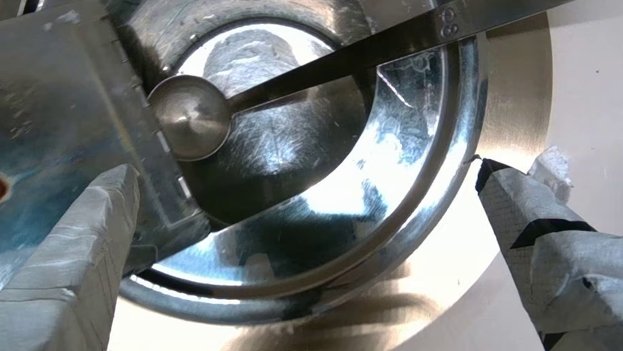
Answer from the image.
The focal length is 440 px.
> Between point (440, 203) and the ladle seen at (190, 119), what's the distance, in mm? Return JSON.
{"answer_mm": 125}
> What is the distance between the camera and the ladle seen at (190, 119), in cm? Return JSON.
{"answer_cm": 21.2}
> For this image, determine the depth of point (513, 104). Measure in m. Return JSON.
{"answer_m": 0.212}
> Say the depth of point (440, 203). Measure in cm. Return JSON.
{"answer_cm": 21.1}
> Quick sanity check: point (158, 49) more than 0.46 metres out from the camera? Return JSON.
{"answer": false}
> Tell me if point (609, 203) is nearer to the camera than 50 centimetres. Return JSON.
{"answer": true}
